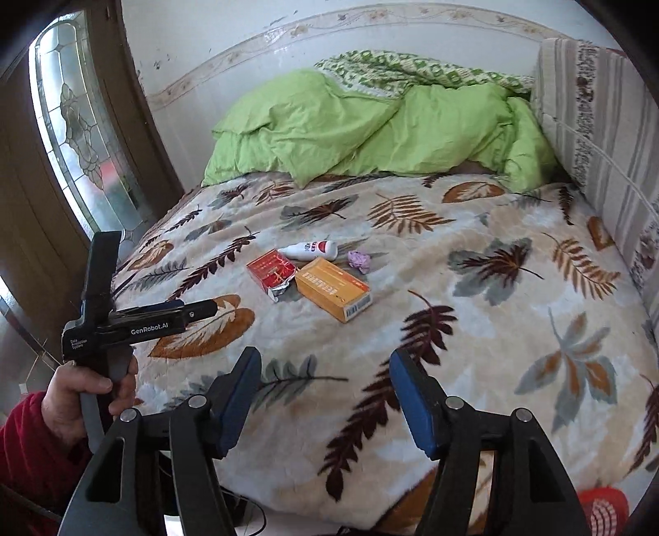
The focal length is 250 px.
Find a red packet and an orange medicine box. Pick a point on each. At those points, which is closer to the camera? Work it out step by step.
Red packet: pixel (273, 272), depth ≈ 36.4 cm
Orange medicine box: pixel (333, 289), depth ≈ 29.6 cm
Depths: 29.6 < 36.4
Closer: orange medicine box
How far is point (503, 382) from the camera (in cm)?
18.4
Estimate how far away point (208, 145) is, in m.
1.02
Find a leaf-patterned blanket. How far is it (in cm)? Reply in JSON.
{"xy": [513, 298], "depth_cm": 25.1}
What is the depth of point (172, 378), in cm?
27.0
